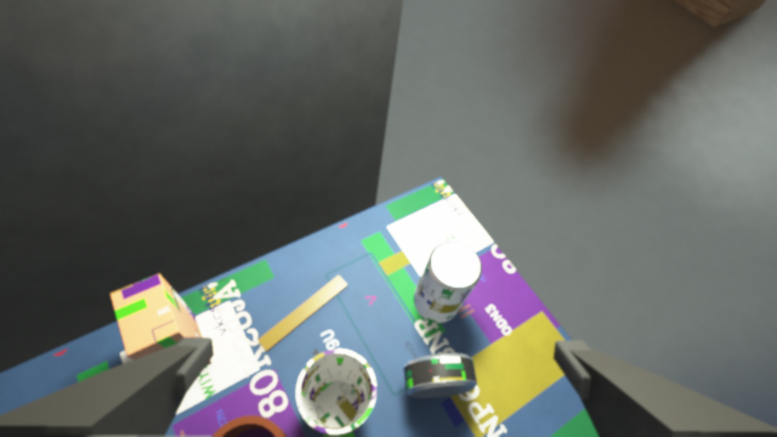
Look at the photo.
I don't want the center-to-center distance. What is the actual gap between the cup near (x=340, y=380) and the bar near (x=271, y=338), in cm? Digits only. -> 7.6
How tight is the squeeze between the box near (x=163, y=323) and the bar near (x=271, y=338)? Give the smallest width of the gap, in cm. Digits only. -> 5.9
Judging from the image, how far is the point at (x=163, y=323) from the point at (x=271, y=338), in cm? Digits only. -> 15.5
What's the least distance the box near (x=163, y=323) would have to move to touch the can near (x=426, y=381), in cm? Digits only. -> 23.7
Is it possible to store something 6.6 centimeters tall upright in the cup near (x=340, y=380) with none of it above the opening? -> Yep.
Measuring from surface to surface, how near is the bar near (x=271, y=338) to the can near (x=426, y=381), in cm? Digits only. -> 14.0
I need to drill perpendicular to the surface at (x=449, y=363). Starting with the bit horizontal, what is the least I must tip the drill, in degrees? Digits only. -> 85
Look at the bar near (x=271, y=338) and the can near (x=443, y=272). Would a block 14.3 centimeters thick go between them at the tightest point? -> Nope.
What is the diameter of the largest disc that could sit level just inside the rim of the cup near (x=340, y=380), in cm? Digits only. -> 7.5
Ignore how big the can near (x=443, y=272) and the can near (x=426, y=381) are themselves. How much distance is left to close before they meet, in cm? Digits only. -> 6.0
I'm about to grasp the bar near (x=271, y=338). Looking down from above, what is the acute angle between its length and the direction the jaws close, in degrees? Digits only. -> 45
